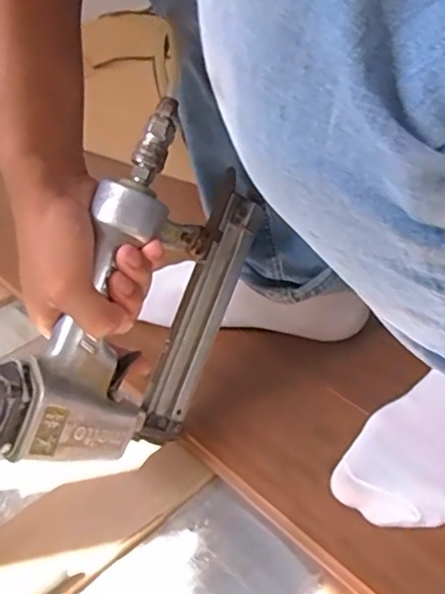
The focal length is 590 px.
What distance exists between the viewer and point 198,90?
483 mm

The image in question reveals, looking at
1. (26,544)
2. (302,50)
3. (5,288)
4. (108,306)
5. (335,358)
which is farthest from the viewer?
(5,288)

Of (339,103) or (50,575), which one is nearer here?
(339,103)

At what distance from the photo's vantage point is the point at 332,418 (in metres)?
0.503

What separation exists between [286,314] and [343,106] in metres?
0.470

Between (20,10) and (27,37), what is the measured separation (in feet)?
0.048

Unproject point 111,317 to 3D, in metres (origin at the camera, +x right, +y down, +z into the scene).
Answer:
(-0.074, 0.014, 0.393)

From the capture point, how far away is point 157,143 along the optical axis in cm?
41.0

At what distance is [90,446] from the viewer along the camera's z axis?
40.6cm

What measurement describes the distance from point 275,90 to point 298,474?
35.8cm

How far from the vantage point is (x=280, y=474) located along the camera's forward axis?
0.461 metres

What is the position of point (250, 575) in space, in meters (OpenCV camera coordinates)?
(0.020, 0.198, 0.417)

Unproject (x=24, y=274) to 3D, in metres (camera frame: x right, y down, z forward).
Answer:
(-0.131, -0.015, 0.390)

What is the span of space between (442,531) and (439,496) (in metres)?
0.027

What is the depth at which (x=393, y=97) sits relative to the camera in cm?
14.9

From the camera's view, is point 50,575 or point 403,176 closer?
point 403,176

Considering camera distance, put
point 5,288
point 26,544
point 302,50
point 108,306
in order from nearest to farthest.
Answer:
point 302,50 < point 108,306 < point 26,544 < point 5,288

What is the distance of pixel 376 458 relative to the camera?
0.444 meters

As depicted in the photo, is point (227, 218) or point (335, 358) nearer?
point (227, 218)

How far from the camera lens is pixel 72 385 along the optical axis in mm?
397

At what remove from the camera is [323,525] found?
0.430m

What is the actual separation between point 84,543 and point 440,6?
42.7 cm

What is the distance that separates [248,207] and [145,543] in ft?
0.890
